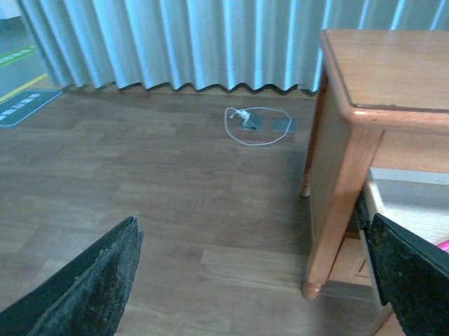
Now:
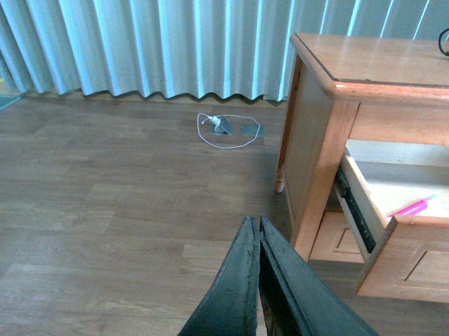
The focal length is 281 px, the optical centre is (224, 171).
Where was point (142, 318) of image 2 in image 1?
[158, 323]
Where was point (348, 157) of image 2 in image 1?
[371, 184]
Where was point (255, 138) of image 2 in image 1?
[285, 133]
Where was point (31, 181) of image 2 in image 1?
[67, 178]
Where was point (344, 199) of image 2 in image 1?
[363, 231]
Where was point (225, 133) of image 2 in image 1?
[254, 128]
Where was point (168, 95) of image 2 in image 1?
[198, 87]
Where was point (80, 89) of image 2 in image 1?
[114, 83]
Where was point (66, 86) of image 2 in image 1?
[102, 80]
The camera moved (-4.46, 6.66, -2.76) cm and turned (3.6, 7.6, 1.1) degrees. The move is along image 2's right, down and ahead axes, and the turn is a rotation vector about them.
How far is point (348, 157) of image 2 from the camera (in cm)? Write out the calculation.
In image 1: (371, 184)
Lens distortion: small
Without the rotation = (371, 184) rotated by (-3.6, -7.6, -1.1) degrees = (327, 198)
Shift in y = 198 - 157 = 41 px
Pixels from centre = 198 - 171 = 27 px
Depth = (focal length * move down - pixels from centre * move ahead) / shift = (281 * 6.66 - 27 * (-2.76)) / 41 = (1871.46 - (-74.52)) / 41 = 1945.98 / 41 = 47.5 cm
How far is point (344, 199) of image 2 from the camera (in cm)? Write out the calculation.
In image 1: (363, 231)
Lens distortion: small
Without the rotation = (363, 231) rotated by (-3.6, -7.6, -1.1) degrees = (322, 244)
Shift in y = 244 - 199 = 45 px
Pixels from centre = 244 - 171 = 73 px
Depth = (focal length * move down - pixels from centre * move ahead) / shift = (281 * 6.66 - 73 * (-2.76)) / 45 = (1871.46 - (-201.48)) / 45 = 2072.94 / 45 = 46.1 cm
